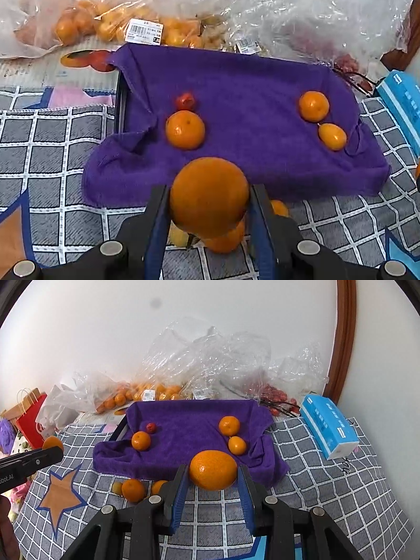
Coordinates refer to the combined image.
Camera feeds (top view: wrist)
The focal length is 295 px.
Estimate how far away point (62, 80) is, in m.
0.34
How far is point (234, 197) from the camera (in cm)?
10.6
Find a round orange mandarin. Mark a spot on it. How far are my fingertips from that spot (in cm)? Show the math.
Where the fingertips would meet: pixel (208, 194), depth ≈ 13.1 cm
Round orange mandarin: pixel (209, 197), depth ≈ 10.4 cm
Forward = object depth - fingertip depth = 10.4 - 13.1 = -2.7 cm
Right of the fingertips ≈ 0.0 cm
Down from the fingertips ≈ -0.6 cm
Distance = √(forward² + right² + down²) = √((-2.7)² + 0.0² + (-0.6)²) = 2.8 cm
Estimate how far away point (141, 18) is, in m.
0.41
